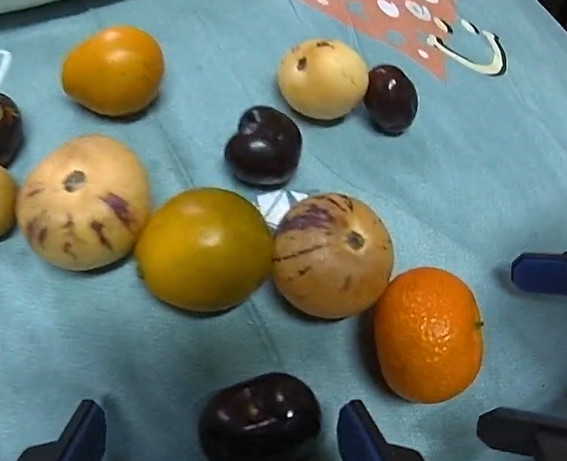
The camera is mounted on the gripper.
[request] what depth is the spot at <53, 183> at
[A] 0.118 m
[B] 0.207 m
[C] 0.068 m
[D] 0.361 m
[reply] [A]
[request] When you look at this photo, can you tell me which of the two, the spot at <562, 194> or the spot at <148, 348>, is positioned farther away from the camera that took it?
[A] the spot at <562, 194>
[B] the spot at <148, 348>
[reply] [A]
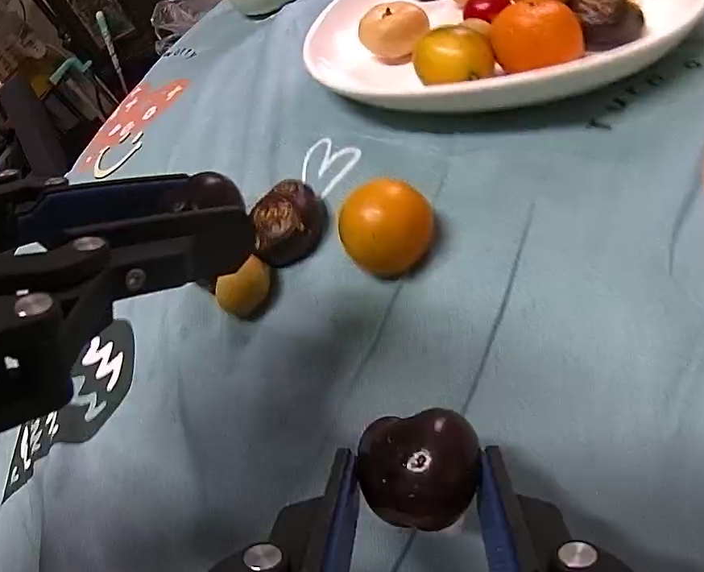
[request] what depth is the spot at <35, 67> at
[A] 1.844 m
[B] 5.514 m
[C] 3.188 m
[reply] [A]
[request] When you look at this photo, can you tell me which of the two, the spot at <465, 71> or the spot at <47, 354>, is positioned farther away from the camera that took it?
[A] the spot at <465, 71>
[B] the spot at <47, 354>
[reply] [A]
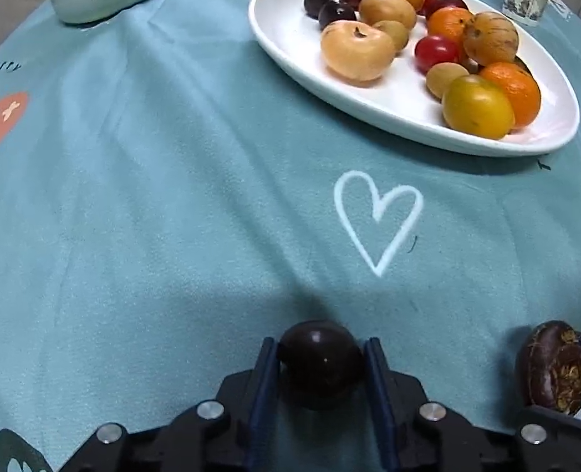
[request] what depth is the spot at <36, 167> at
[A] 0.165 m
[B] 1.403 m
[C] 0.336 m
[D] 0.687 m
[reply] [A]
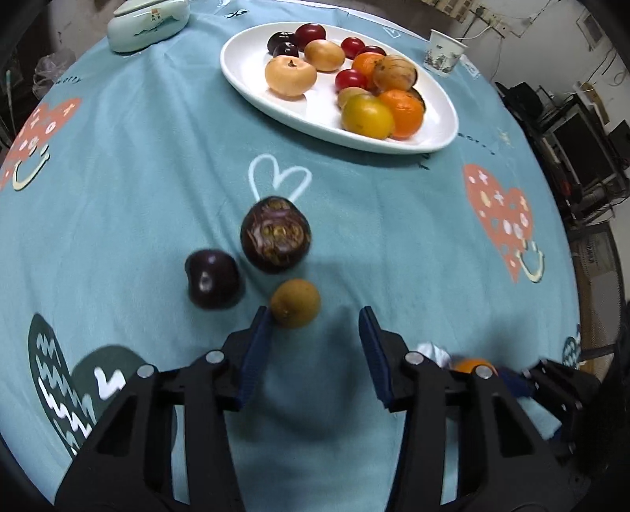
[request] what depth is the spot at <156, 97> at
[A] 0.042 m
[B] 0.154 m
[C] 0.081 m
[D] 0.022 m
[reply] [B]
